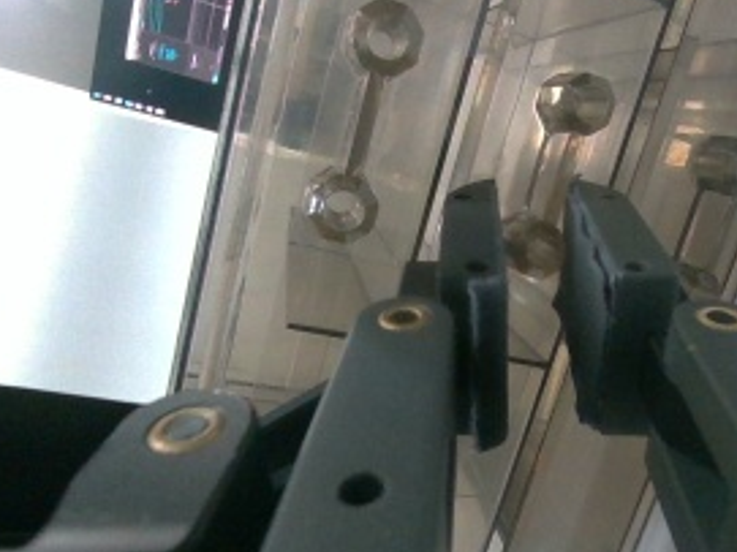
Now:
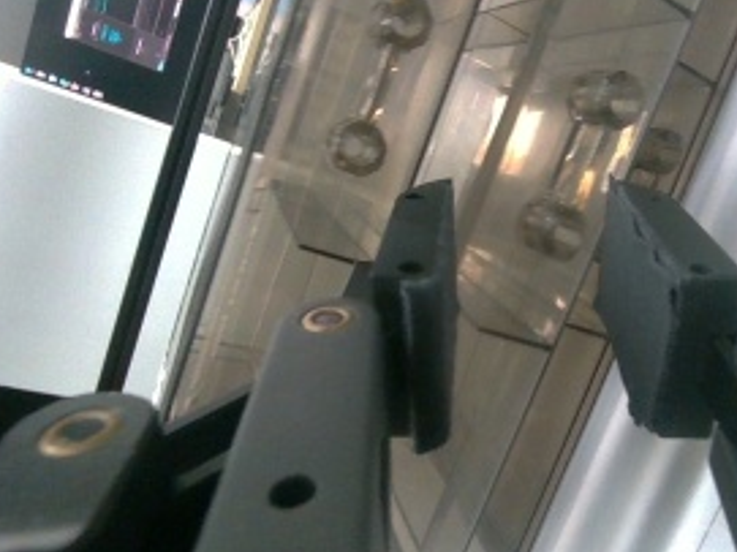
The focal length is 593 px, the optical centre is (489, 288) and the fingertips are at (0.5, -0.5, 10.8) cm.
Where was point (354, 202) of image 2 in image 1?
[348, 267]
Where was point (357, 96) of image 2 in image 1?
[339, 138]
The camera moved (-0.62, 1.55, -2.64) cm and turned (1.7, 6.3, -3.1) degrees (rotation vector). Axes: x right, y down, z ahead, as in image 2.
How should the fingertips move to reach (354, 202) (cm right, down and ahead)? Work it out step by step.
Match in image 1: (348, 267)
Lens distortion: small
Without the rotation = (348, 267) rotated by (-1.7, -6.3, 3.1) degrees = (278, 275)
Parallax in x = 278 − 354 = -76 px
Pixels from centre = 278 − 489 = -211 px
Depth = (focal length × move right − pixels from centre × move ahead) ÷ parallax = (593 × (-0.62) − (-211) × (-2.64)) ÷ (-76) = (-367.66 − 557.04) ÷ (-76) = -924.7 ÷ (-76) = 12.2 cm
Right of the camera = (x − centre x) × depth ÷ focal length = (354 − 489) × 12.2 ÷ 593 = -2.8 cm
Down from the camera = (y − centre y) × depth ÷ focal length = (202 − 288) × 12.2 ÷ 593 = -1.8 cm
From the fingertips = (right, down, depth) − fingertips = (-2.8, -1.8, 12.2) − (0.5, -0.5, 10.8) = (-3.3, -1.3, 1.4) cm
Is that point where the fingertips would close? no
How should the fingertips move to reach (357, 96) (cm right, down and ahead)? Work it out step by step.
Match in image 1: (339, 138)
Lens distortion: small
Without the rotation = (339, 138) rotated by (-1.7, -6.3, 3.1) degrees = (277, 142)
Parallax in x = 277 − 357 = -80 px
Pixels from centre = 277 − 489 = -212 px
Depth = (focal length × move right − pixels from centre × move ahead) ÷ parallax = (593 × (-0.62) − (-212) × (-2.64)) ÷ (-80) = (-367.66 − 559.68) ÷ (-80) = -927.34 ÷ (-80) = 11.6 cm
Right of the camera = (x − centre x) × depth ÷ focal length = (357 − 489) × 11.6 ÷ 593 = -2.6 cm
Down from the camera = (y − centre y) × depth ÷ focal length = (96 − 288) × 11.6 ÷ 593 = -3.8 cm
From the fingertips = (right, down, depth) − fingertips = (-2.6, -3.8, 11.6) − (0.5, -0.5, 10.8) = (-3.1, -3.3, 0.8) cm
Is that point where the fingertips would close? no
